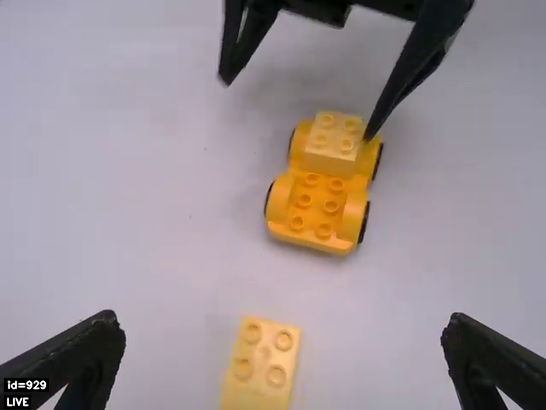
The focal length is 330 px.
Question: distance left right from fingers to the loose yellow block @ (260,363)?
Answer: 1.0 cm left, approximately.

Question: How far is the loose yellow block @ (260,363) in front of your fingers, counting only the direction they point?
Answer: Estimated 3.9 cm.

